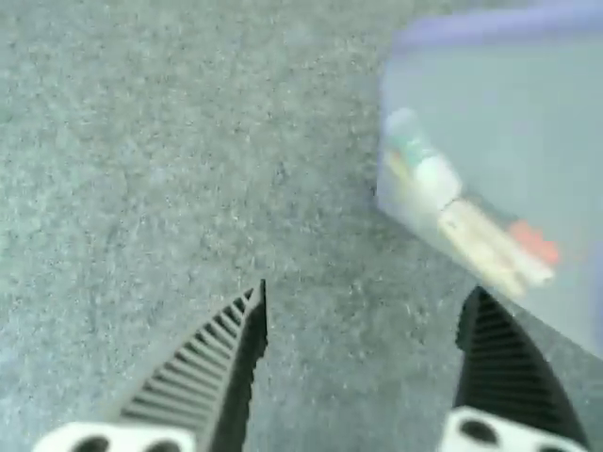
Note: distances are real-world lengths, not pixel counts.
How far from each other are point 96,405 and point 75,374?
2.5 cm

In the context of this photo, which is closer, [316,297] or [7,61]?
[316,297]

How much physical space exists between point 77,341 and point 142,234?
0.271ft

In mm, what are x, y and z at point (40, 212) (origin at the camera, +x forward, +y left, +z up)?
(309, 187, 10)

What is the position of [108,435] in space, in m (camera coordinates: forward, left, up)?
(0.070, 0.032, -0.034)

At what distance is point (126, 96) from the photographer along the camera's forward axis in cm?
33.6

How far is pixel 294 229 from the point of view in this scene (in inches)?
12.56

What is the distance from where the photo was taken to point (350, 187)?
33.0 centimetres

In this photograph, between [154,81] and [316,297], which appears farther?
[154,81]

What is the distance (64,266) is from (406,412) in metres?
0.258

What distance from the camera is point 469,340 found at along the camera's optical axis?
0.331ft

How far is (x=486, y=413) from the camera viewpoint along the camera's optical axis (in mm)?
80

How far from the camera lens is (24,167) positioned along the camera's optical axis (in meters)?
0.316

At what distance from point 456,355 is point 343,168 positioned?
0.160 m

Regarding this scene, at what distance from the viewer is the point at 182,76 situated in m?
0.343

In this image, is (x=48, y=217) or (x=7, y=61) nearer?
(x=48, y=217)

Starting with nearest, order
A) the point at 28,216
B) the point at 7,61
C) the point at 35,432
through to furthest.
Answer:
the point at 35,432 < the point at 28,216 < the point at 7,61

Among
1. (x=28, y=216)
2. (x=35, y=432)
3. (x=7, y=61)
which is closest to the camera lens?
(x=35, y=432)

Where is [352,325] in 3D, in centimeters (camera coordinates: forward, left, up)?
(30.4, -3.7, -7.1)

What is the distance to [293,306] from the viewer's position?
30.5 centimetres

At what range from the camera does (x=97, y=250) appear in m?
0.305

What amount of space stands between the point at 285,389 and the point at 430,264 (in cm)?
13.8

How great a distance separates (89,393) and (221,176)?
0.173 meters
